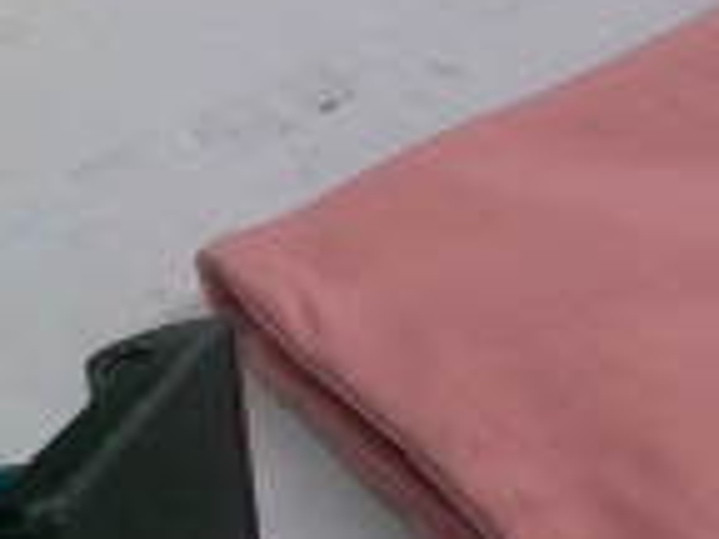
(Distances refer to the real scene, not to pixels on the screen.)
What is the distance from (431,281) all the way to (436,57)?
0.094m

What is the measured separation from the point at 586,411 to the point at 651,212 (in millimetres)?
59

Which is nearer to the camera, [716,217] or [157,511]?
[157,511]

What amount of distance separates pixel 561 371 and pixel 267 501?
0.175 feet

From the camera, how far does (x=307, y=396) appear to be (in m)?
0.188

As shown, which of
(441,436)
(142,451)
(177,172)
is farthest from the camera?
(177,172)

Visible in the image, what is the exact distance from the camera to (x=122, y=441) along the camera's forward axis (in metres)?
0.077

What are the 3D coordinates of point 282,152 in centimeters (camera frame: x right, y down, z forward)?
(-1.6, -2.5, 24.4)

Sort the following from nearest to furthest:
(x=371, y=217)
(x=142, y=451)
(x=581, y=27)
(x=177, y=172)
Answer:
(x=142, y=451)
(x=371, y=217)
(x=177, y=172)
(x=581, y=27)

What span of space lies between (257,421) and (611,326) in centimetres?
6.4

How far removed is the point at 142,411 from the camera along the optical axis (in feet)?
0.266

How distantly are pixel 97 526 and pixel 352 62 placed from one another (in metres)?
0.209

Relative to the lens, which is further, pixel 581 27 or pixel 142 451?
pixel 581 27

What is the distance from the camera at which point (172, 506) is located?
0.273 feet

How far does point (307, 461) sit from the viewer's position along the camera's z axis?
185 mm

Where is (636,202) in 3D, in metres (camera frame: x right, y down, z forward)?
(0.057, -0.014, 0.219)

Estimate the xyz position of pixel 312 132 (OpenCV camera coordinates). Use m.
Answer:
(-0.009, -0.030, 0.249)

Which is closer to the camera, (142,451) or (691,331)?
(142,451)

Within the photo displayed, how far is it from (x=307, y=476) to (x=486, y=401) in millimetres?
33

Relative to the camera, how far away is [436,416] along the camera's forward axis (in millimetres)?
174

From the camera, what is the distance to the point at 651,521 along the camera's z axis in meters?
0.160

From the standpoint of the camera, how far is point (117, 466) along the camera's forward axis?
0.248 ft

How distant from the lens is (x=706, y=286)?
20.0 centimetres
